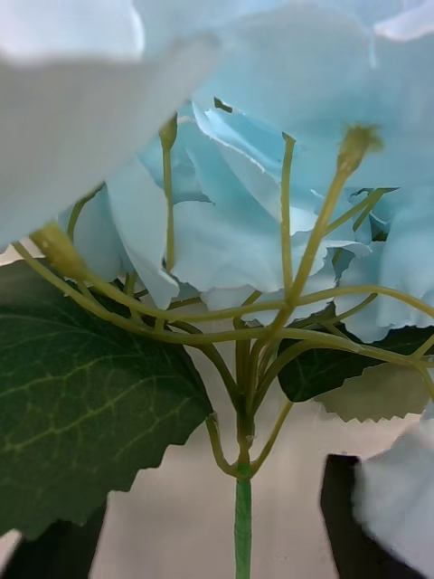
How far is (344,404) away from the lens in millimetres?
133

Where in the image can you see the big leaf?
(86, 398)

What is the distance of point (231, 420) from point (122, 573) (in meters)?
0.069

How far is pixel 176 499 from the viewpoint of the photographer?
128 millimetres

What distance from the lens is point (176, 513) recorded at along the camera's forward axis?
0.422ft

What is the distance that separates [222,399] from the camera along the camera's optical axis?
0.414 ft

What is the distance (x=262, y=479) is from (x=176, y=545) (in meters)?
0.040

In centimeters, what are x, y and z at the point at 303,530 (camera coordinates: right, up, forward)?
(3.4, -9.4, 13.7)

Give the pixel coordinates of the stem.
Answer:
[242,516]

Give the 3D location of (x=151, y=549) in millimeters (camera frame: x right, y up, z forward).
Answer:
(-23, -95, 129)

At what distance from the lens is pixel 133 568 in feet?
0.421

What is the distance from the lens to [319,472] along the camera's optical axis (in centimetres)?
13.5

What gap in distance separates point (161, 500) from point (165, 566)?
27mm

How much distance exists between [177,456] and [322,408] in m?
0.056

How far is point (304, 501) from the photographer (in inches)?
5.34

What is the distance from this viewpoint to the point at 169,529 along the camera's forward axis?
5.07 inches
